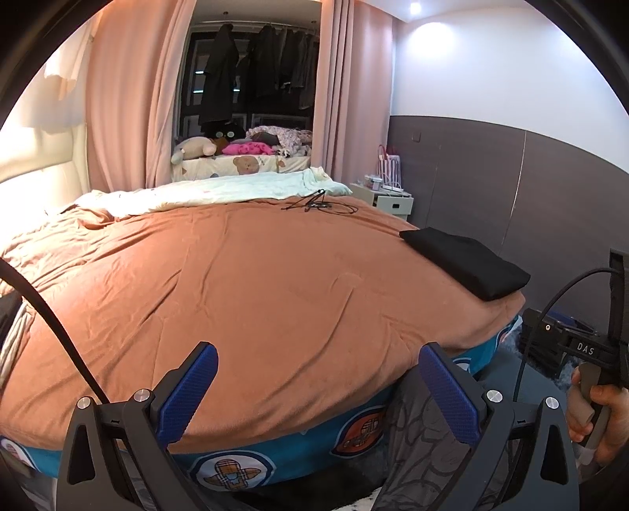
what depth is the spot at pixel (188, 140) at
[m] Maybe 1.402 m.
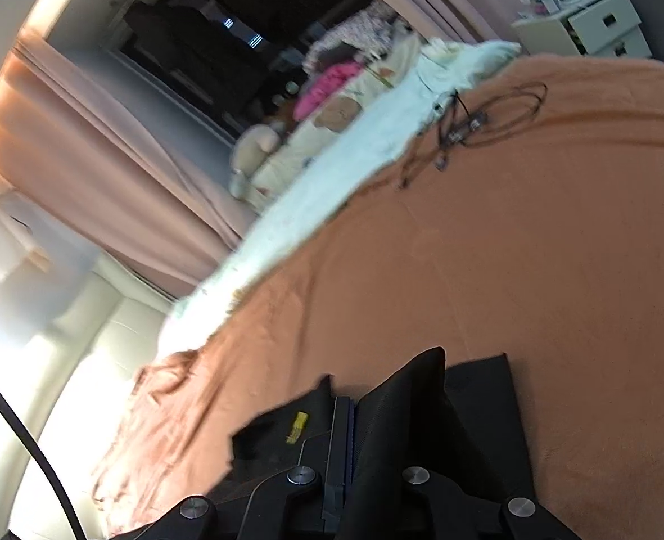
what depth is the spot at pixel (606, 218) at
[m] Maybe 0.173 m.
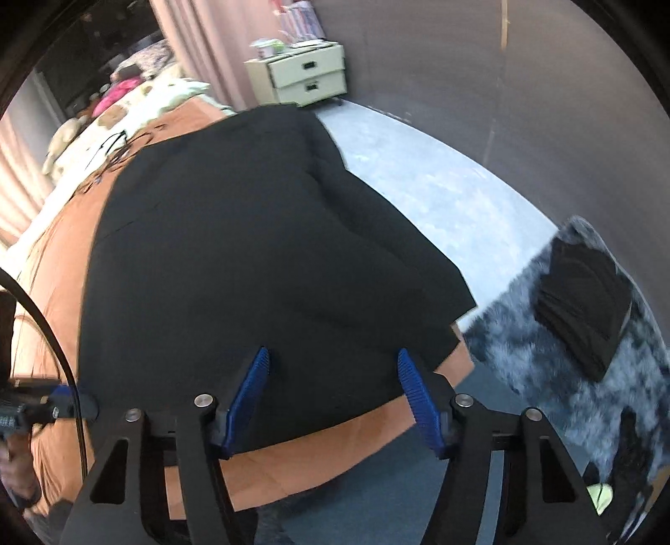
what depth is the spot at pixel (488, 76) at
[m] Maybe 0.669 m.
